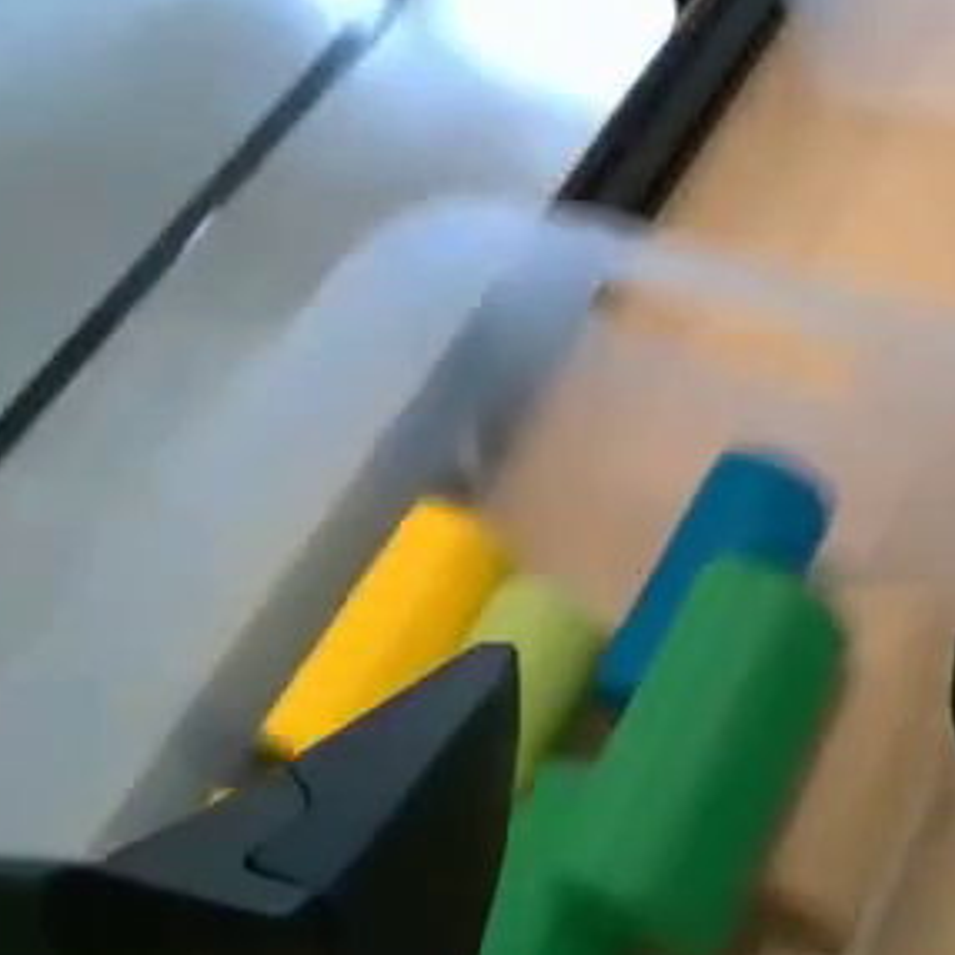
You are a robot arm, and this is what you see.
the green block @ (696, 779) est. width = 3.2 centimeters.
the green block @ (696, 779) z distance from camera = 17.2 centimeters.
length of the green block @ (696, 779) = 6.6 centimeters.
